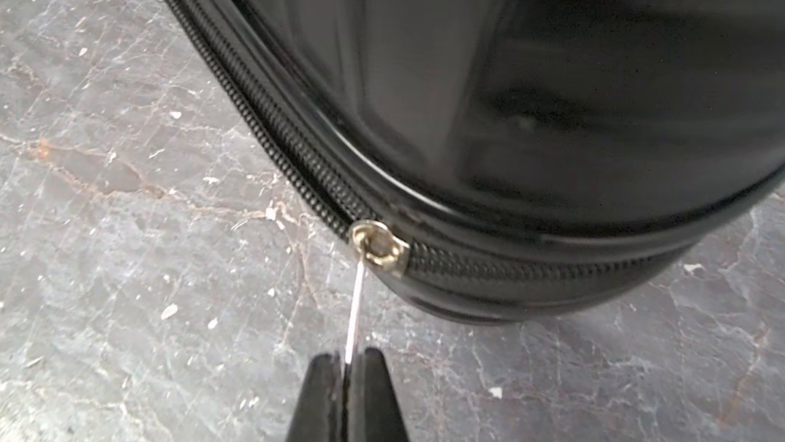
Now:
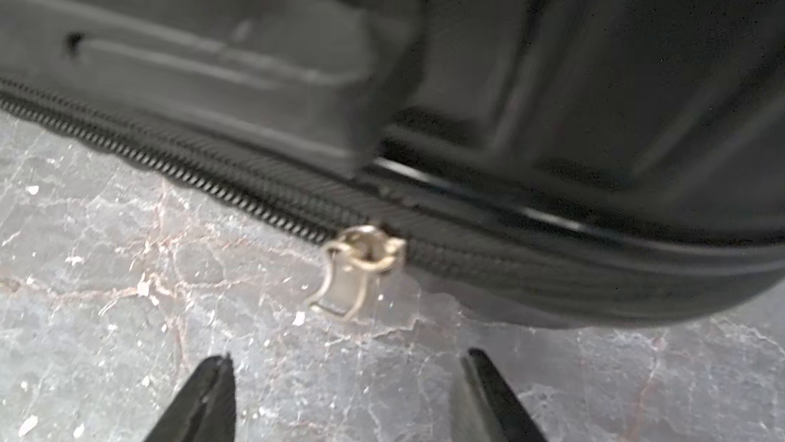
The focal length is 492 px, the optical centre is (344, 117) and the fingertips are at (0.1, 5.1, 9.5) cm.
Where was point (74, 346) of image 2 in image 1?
[209, 252]
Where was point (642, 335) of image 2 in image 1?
[743, 330]
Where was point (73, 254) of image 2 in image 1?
[210, 174]
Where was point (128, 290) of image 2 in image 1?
[257, 212]
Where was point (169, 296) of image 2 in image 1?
[293, 223]
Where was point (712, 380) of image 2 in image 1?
out of view
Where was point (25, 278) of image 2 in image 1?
[168, 189]
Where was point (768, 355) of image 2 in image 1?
out of view
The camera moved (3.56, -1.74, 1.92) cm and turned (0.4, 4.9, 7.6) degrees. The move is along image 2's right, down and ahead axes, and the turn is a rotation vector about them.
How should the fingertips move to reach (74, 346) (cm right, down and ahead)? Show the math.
Same point in image 1: (209, 252)
Lens distortion: small
Corrected for the turn = (209, 252) rotated by (-0.4, -4.9, -7.6) degrees = (182, 279)
Shift in x = 182 - 74 = 108 px
Pixels from centre = 182 - 344 = -162 px
Depth = (focal length * move right - pixels from centre * move ahead) / shift = (492 * 3.56 - (-162) * 1.92) / 108 = (1751.52 - (-311.04)) / 108 = 2062.56 / 108 = 19.1 cm
Right of the camera ~ -10.5 cm
Down from the camera ~ 8.3 cm
From the fingertips = (right, down, depth) - fingertips = (-10.5, 8.3, 19.1) - (0.1, 5.1, 9.5) = (-10.6, 3.2, 9.6) cm
Would the fingertips close on that exact spot? no
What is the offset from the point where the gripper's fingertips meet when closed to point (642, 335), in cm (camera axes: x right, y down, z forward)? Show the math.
Same point in image 1: (743, 330)
Lens distortion: small
Corrected for the turn = (743, 330) rotated by (-0.4, -4.9, -7.6) degrees = (701, 272)
Shift in y = 272 - 335 = -63 px
Pixels from centre = 272 - 117 = 155 px
Depth = (focal length * move down - pixels from centre * move ahead) / shift = (492 * (-1.74) - 155 * 1.92) / (-63) = (-856.08 - 297.6) / (-63) = -1153.68 / (-63) = 18.3 cm
Right of the camera ~ 11.1 cm
Down from the camera ~ 7.6 cm
From the fingertips = (right, down, depth) - fingertips = (11.1, 7.6, 18.3) - (0.1, 5.1, 9.5) = (11.0, 2.5, 8.8) cm
Would the fingertips close on that exact spot? no
